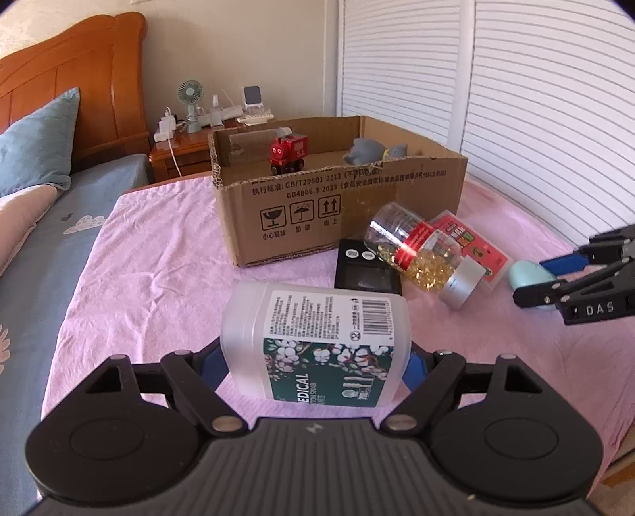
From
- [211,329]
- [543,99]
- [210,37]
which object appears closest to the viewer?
[211,329]

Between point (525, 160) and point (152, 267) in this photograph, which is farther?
point (525, 160)

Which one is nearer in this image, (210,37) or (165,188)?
(165,188)

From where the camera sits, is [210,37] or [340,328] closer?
[340,328]

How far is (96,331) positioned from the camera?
18.8cm

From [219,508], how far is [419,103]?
0.952 metres

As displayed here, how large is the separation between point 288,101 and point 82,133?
88.8cm

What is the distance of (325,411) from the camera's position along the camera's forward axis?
5.83 inches

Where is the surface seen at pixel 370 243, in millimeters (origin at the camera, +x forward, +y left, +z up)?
(229, -44, 18)

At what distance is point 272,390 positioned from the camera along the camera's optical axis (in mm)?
128

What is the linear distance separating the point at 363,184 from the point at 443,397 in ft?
0.657

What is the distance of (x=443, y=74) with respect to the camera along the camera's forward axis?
61.5 cm

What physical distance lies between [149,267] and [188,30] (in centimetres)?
117.0

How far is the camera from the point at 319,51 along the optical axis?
1083 millimetres

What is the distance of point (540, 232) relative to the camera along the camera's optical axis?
291mm

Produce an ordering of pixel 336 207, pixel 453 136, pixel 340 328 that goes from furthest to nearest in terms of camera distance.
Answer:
pixel 453 136 → pixel 336 207 → pixel 340 328

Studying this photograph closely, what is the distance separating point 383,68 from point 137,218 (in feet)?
3.095

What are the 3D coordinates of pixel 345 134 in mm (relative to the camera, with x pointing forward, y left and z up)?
(455, -51, 219)

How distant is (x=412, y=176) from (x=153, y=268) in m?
0.254

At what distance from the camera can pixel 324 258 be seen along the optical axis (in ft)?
0.846

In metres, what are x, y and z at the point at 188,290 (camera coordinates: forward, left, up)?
(0.228, 0.103, -0.019)

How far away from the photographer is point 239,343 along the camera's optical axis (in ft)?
0.379

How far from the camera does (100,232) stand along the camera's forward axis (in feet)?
0.995
